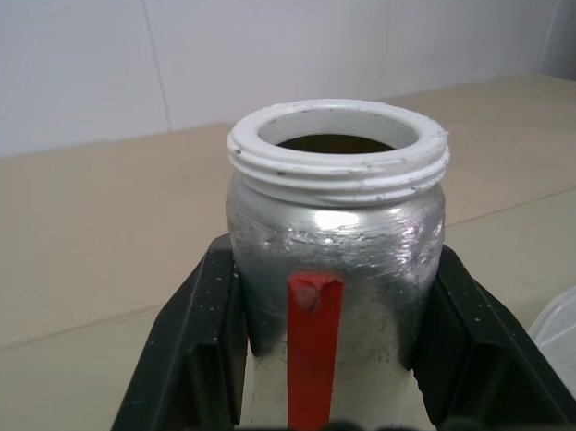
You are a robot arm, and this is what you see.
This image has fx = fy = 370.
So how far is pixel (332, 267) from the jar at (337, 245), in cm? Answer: Around 0.4 cm
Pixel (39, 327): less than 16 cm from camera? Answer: Nope
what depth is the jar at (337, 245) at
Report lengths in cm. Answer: Around 5.9 cm
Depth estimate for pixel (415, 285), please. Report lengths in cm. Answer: Around 6.5 cm
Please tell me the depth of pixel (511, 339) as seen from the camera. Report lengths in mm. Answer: Around 60 mm
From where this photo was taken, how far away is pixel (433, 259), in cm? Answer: Around 6.6 cm
